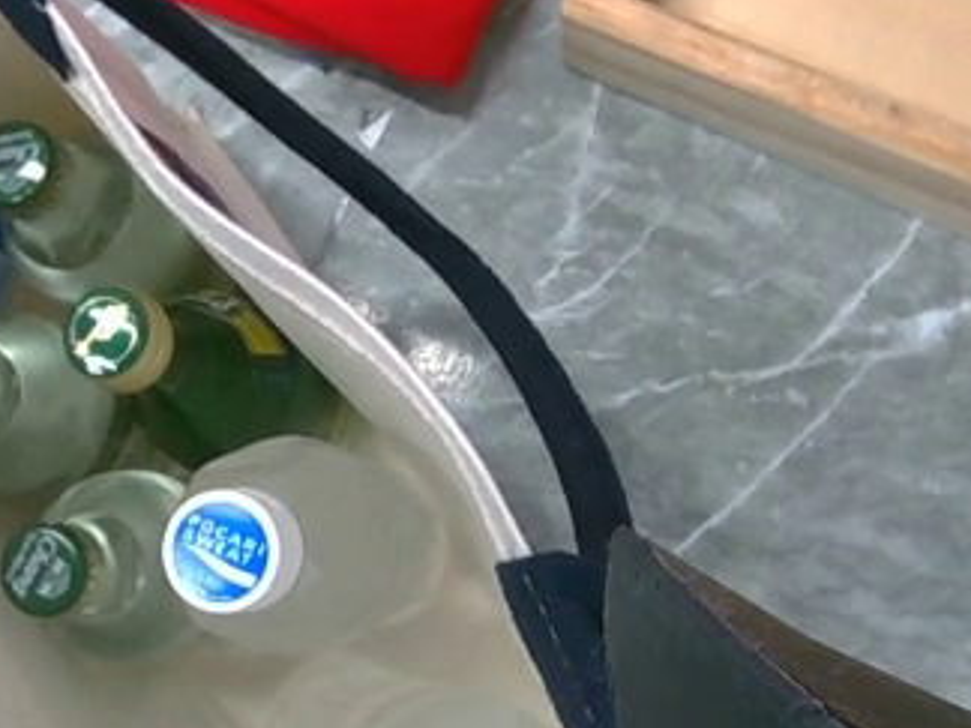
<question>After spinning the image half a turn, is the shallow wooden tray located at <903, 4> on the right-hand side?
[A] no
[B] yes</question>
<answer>[A]</answer>
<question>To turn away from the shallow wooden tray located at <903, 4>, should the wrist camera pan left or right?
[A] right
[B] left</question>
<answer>[B]</answer>
